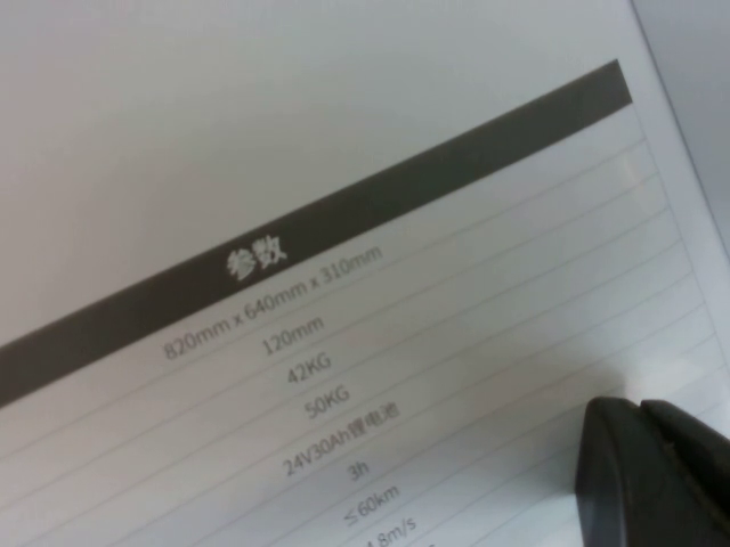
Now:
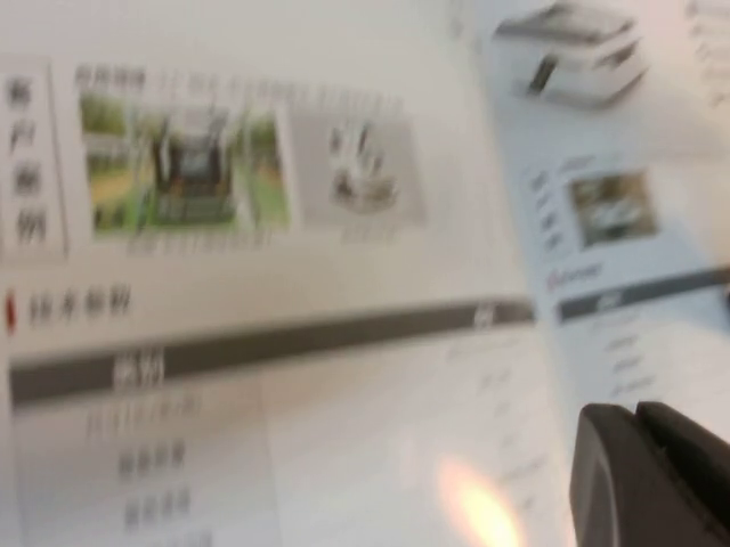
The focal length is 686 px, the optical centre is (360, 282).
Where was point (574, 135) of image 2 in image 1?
out of view
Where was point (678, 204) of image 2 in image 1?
out of view
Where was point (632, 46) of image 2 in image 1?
out of view
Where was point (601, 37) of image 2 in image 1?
out of view
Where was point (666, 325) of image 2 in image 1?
out of view
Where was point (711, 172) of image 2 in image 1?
out of view
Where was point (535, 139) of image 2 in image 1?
out of view
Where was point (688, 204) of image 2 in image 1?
out of view
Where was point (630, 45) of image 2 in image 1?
out of view
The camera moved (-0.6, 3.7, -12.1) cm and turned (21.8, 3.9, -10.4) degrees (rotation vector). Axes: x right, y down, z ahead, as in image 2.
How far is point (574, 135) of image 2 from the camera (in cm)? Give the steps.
Same point in image 1: out of view, so can't triangulate
Depth ≈ 31.3 cm
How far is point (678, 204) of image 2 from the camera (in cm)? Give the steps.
Same point in image 1: out of view, so can't triangulate
Depth ≈ 32.7 cm
